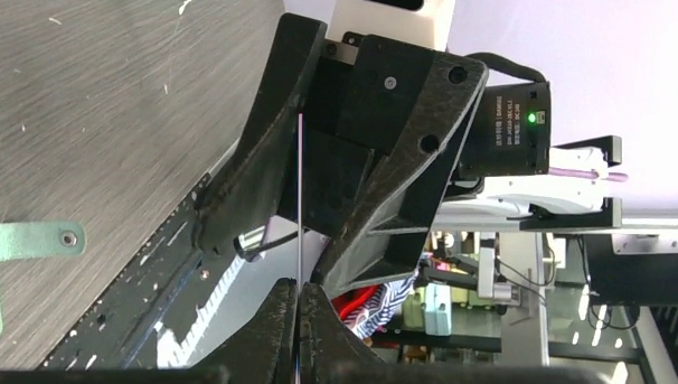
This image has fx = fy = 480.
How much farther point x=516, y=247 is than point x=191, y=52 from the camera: 55.7cm.
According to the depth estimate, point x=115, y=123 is 35.8cm from the camera.
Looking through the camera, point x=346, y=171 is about 23.8cm away.
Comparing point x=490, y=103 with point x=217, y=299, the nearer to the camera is point x=490, y=103.
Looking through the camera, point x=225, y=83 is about 53.4cm away.
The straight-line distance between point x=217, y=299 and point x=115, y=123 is 22.4cm.
